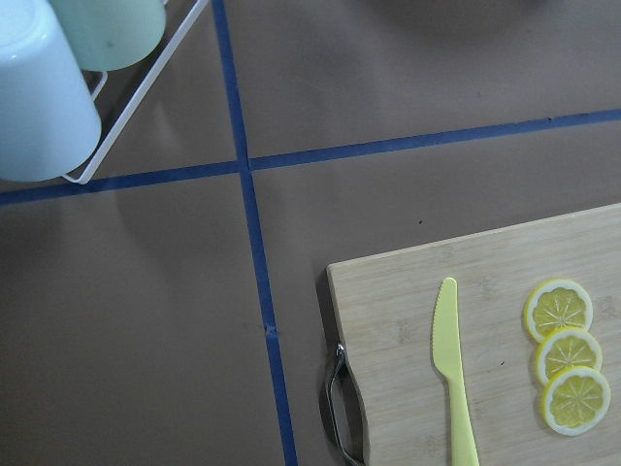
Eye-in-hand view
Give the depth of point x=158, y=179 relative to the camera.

356 mm

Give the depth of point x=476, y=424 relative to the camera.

366 mm

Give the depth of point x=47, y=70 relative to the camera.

209 mm

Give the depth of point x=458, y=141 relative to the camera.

383 mm

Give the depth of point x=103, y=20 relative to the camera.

240 mm

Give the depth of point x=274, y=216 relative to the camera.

365 mm

